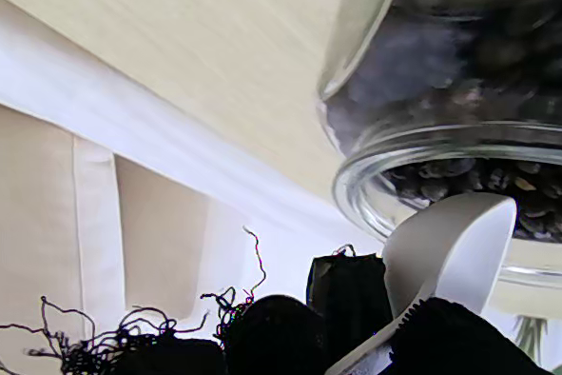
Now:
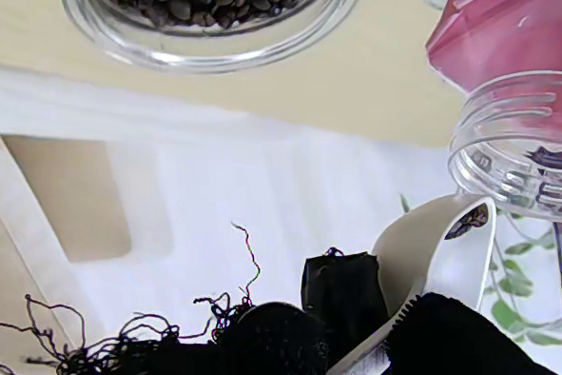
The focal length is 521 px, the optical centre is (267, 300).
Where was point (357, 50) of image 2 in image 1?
hidden
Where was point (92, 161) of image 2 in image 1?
[191, 215]
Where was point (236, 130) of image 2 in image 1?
[332, 230]
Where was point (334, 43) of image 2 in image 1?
hidden
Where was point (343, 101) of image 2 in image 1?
hidden
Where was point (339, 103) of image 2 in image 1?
hidden
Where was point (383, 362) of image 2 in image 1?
on the gripper
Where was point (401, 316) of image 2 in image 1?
on the gripper
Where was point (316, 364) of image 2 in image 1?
on the gripper
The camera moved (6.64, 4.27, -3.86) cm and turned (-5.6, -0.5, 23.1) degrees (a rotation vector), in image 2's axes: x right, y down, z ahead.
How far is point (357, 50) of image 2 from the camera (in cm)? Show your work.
Match in image 1: hidden, so can't triangulate
Depth ≈ 50.4 cm
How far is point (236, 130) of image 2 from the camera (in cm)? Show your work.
Match in image 1: (332, 230)
Lens distortion: small
With the camera's turn undone = (332, 230) rotated by (5.6, 0.5, -23.1) degrees = (294, 157)
Parallax in x = 294 - 236 = 58 px
Pixels from centre = 294 - 267 = 27 px
Depth = (focal length * move right - pixels from centre * move ahead) / parallax = (521 * 6.64 - 27 * (-3.86)) / 58 = (3459.44 - (-104.22)) / 58 = 3563.66 / 58 = 61.4 cm
